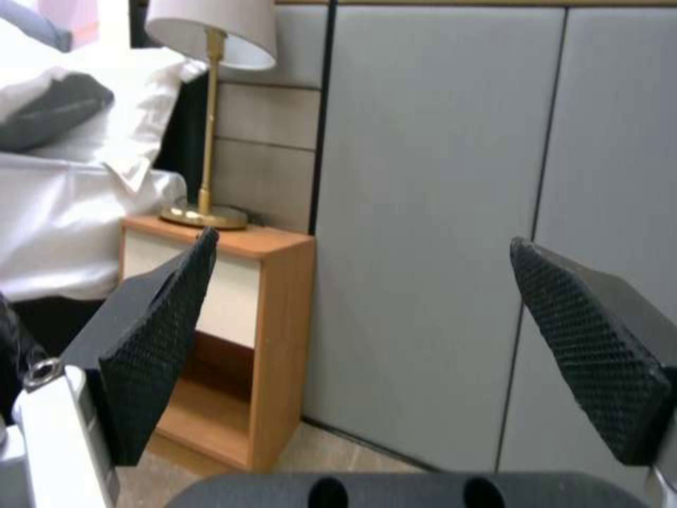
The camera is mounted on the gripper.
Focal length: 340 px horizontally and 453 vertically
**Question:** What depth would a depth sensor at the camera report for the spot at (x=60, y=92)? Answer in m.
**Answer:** 0.715 metres.

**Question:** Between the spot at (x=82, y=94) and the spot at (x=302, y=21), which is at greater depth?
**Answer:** The spot at (x=302, y=21).

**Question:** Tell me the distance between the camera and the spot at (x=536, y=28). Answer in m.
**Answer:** 0.748 metres.

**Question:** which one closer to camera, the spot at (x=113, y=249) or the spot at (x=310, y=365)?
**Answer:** The spot at (x=113, y=249).

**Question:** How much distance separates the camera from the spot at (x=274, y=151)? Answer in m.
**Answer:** 0.947 metres.

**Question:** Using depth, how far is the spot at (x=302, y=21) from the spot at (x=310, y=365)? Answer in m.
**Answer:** 0.695 metres.

